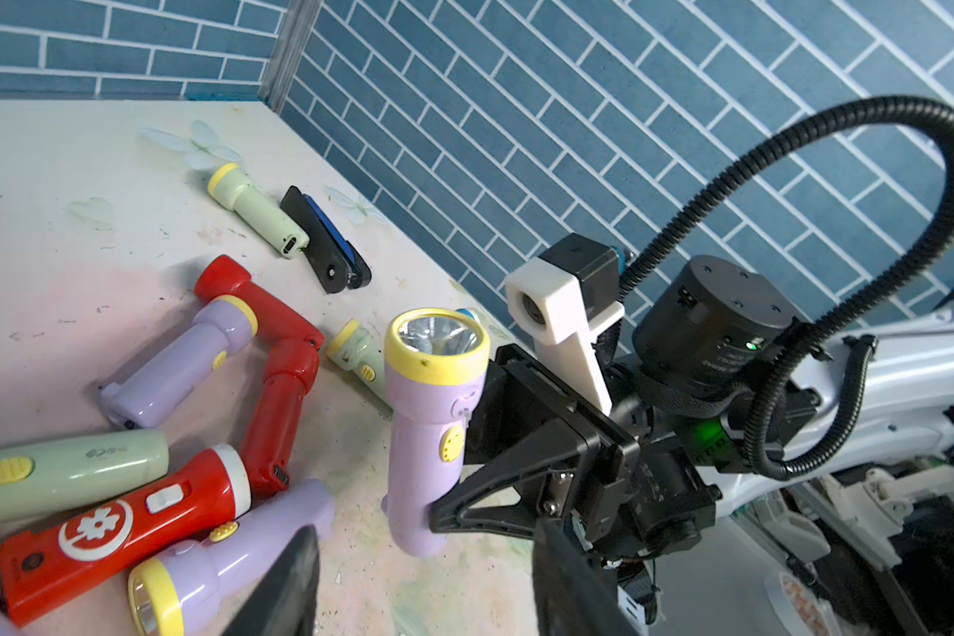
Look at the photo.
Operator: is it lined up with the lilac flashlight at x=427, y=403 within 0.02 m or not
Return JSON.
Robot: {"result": false}
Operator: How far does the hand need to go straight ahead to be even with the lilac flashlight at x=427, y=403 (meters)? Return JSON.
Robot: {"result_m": 0.077}
